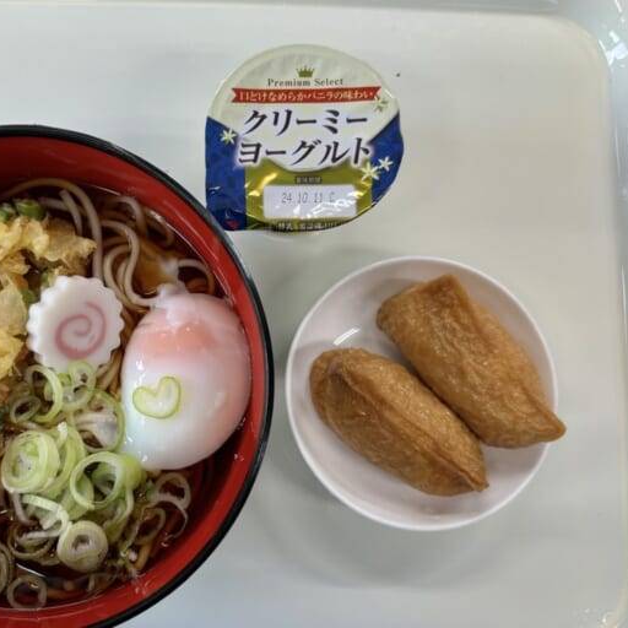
Q1. In the actual world, the point at [87, 312] is how far from the yogurt cup lid at [301, 141]?
A1. Around 97 mm.

Q2. Less than 200 mm between the lens and the fried tofu pouch at [470, 363]?
A2. No.

Q3. Estimate the distance that separates the white plate at [362, 331] and the fried tofu pouch at [470, 363].
A3. Around 45 mm.

